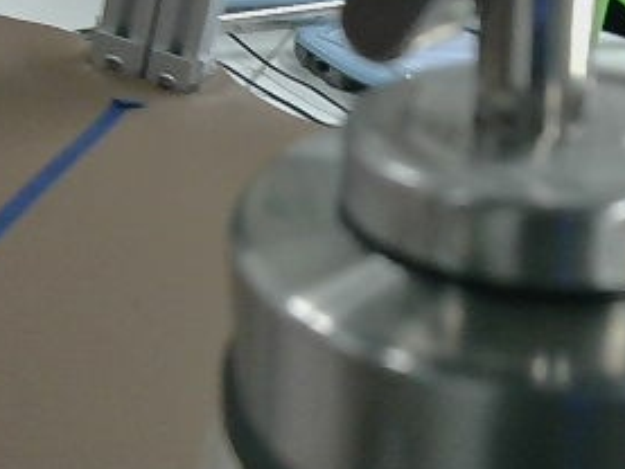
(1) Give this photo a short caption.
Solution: Shiny metal object on brown surface
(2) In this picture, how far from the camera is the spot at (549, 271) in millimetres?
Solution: 173 millimeters
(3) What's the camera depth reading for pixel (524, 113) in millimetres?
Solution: 188 millimeters
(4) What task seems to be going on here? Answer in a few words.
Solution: Possibly handling a metal object
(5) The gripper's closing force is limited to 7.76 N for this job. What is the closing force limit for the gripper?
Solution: The gripper's closing force is limited to 7.76 N.
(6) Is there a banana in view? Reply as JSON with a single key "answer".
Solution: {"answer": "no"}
